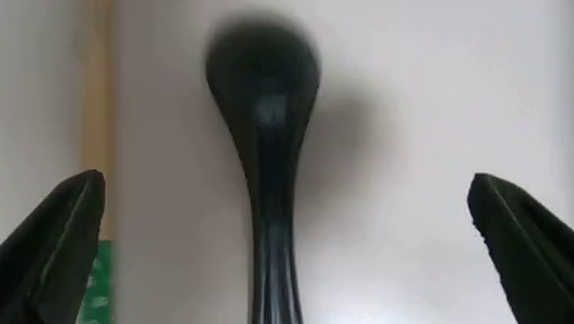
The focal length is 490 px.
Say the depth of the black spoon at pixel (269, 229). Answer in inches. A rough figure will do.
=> 8 inches
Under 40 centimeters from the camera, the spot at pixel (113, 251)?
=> yes
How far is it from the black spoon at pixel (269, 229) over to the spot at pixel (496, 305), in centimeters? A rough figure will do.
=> 11 centimeters
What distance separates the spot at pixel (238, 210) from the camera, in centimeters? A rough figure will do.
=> 22 centimeters
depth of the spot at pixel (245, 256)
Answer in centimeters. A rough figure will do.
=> 22 centimeters
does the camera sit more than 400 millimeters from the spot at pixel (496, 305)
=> no
